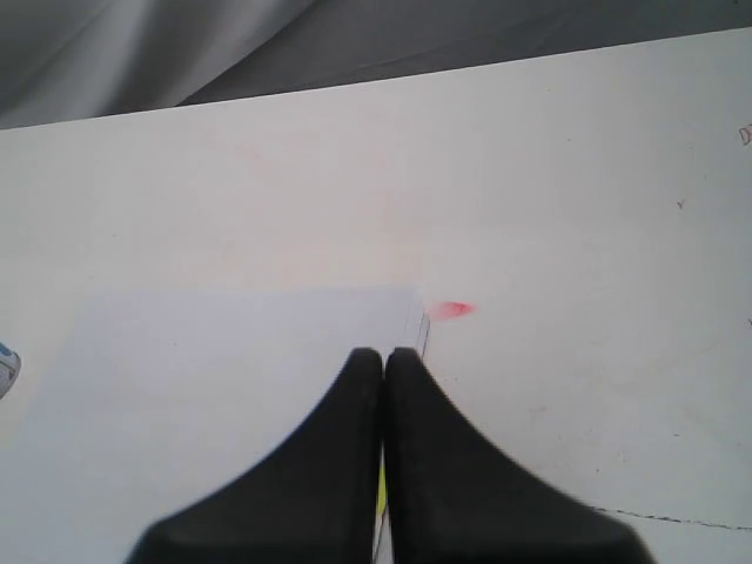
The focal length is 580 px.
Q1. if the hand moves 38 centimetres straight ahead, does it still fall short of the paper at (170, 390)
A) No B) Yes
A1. A

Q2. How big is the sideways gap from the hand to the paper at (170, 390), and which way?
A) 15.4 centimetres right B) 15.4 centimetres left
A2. B

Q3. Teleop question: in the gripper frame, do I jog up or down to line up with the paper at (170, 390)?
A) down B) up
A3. A

